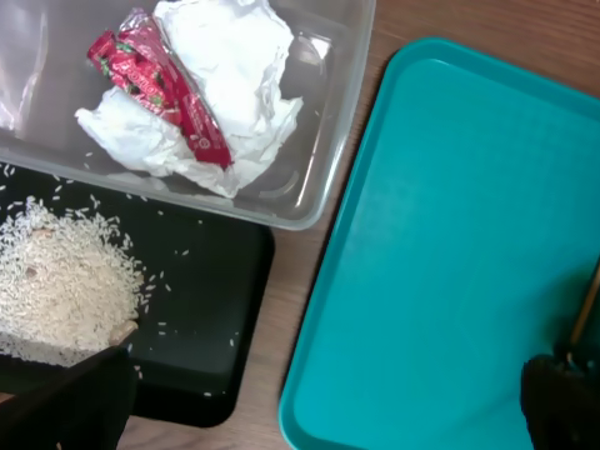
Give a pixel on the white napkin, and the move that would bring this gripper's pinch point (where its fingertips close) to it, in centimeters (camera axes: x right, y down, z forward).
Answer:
(229, 63), offset (-6.4, -16.7, 24.3)

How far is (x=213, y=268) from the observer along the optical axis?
1.244 ft

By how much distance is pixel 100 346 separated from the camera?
37.7 cm

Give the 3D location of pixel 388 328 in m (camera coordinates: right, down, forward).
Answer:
(0.086, 0.101, 0.391)

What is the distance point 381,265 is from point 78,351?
0.940 ft

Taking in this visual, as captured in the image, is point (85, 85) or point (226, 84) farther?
point (85, 85)

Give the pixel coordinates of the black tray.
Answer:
(223, 288)

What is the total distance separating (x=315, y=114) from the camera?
0.37 m

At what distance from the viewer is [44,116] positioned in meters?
0.36

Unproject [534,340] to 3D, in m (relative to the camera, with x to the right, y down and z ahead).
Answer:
(0.241, 0.119, 0.398)

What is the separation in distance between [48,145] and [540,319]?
1.615 feet

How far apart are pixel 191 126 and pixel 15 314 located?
0.23 m

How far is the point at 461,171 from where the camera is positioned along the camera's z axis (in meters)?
0.39

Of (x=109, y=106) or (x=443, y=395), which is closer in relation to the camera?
(x=109, y=106)

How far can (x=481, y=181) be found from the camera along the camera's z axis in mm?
387

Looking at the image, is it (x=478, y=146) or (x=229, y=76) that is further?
(x=478, y=146)

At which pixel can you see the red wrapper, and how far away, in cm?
(160, 81), 33.8 cm

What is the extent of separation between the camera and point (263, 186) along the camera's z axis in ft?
1.22

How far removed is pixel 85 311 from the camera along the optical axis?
1.224ft
